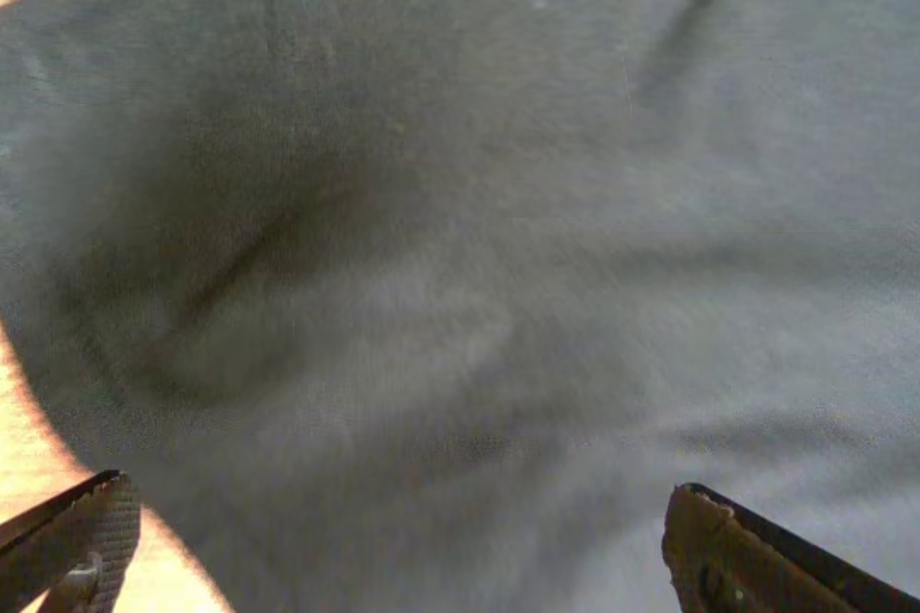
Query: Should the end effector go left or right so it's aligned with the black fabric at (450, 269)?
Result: right
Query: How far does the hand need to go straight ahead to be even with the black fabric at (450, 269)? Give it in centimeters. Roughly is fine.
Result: Around 6 cm forward.
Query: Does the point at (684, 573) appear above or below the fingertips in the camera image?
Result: In the camera image, the point at (684, 573) is below the fingertips.
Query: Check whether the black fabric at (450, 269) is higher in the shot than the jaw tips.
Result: Yes.
